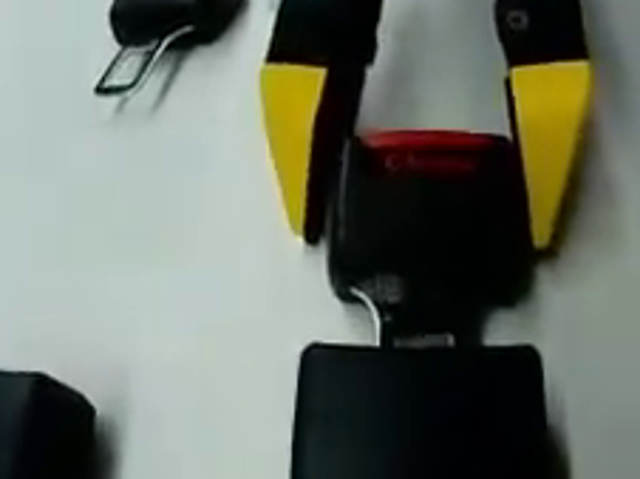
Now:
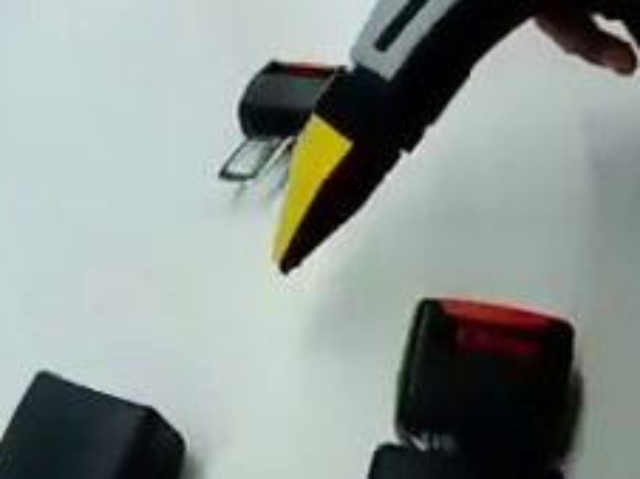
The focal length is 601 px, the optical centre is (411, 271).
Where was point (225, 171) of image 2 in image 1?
[101, 86]
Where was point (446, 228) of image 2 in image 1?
hidden
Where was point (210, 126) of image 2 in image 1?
[85, 47]
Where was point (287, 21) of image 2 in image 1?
out of view
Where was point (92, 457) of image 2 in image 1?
out of view
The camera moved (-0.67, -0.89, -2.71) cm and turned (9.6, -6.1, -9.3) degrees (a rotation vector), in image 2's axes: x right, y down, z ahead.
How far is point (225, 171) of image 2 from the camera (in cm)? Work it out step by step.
Same point in image 1: (101, 86)
Lens distortion: too large to triangulate
Estimated depth ~ 26.2 cm
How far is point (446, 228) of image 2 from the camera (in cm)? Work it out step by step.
Same point in image 1: hidden, so can't triangulate
Estimated depth ~ 24.2 cm
